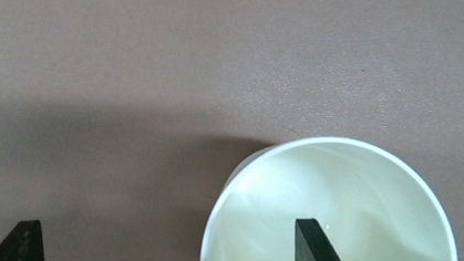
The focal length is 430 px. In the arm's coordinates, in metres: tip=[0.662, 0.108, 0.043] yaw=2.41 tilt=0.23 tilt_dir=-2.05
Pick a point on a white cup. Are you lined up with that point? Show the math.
White cup: pixel (382, 217)
Spot straight below the gripper: (179, 201)
Error right in the picture ≈ 0.090 m
Error up in the picture ≈ -0.003 m
Picture right, in the arm's axes = (cos(yaw), sin(yaw)) = (cos(2.41), sin(2.41)) = (-0.744, 0.668)
Picture up, in the arm's axes = (-sin(yaw), cos(yaw)) = (-0.668, -0.744)
Move = error right × picture right + error up × picture up = 0.090 × (-0.744, 0.668) + (-0.003) × (-0.668, -0.744) = (-0.065, 0.062) m
Target = tip + move = (0.662, 0.108) + (-0.065, 0.062) = (0.597, 0.170) m
Distance to move = √((-0.065)² + 0.062²) = 0.090 m
Lined up (within 0.02 m)? 0.090 ≥ 0.02, so no
